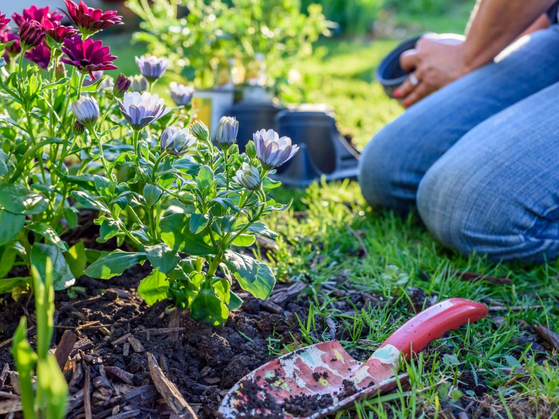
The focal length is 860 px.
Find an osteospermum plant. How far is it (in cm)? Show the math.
Location: (193, 219)
Edge pixels: (178, 306), (221, 118)
Apparent size = sqrt((221 - 178)^2 + (306 - 118)^2) = 193 px
True size: about 21.2 cm
Depth = focal length * true size / apparent size = 860 * 21.2 / 193 = 94.5 cm
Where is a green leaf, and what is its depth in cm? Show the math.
Location: (114, 264)
Edge pixels: (84, 273), (145, 254)
Apparent size = sqrt((145 - 84)^2 + (273 - 254)^2) = 64 px
True size: about 6.9 cm
Depth = focal length * true size / apparent size = 860 * 6.9 / 64 = 92.7 cm
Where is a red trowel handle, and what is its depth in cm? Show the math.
Location: (435, 324)
Edge pixels: (380, 347), (480, 302)
Apparent size = sqrt((480 - 380)^2 + (347 - 302)^2) = 110 px
True size: about 12.4 cm
Depth = focal length * true size / apparent size = 860 * 12.4 / 110 = 96.9 cm
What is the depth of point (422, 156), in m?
1.40
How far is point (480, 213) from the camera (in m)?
1.21
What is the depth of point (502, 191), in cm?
119.9
